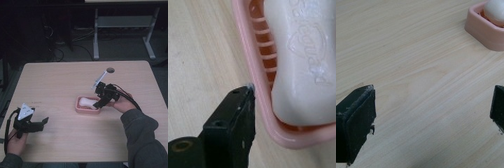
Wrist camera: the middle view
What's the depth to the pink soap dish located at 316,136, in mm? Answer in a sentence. Seen from the camera, the pink soap dish located at 316,136 lies at a depth of 138mm.
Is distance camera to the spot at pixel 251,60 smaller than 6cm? No.
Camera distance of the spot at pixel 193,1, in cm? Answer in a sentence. The distance from the camera to the spot at pixel 193,1 is 20.1cm.
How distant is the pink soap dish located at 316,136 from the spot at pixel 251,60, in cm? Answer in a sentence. The spot at pixel 251,60 and the pink soap dish located at 316,136 are 6.3cm apart.
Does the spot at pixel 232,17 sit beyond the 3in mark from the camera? Yes.
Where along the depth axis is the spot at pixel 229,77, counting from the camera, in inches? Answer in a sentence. The depth of the spot at pixel 229,77 is 7.3in.
